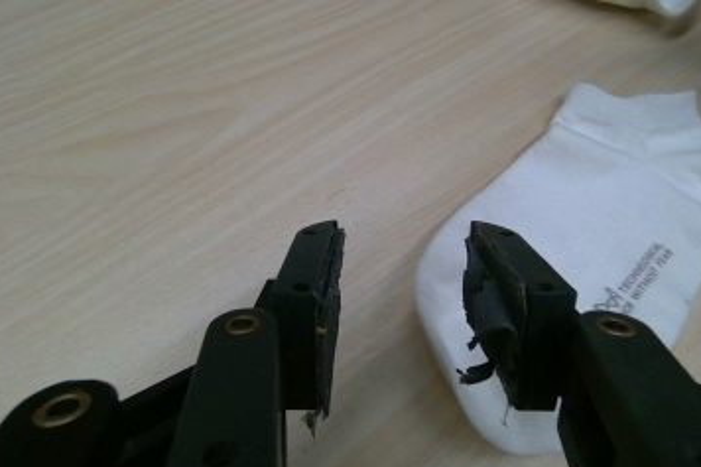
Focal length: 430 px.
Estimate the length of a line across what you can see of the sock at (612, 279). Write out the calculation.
Actual size ≈ 8.3 cm
Edges: (501, 175), (676, 340)
Size in pixels = √((676 − 501)² + (340 − 175)²) = 241 px
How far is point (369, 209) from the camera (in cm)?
16.2
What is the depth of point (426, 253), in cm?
14.7
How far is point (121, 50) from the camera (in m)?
0.193
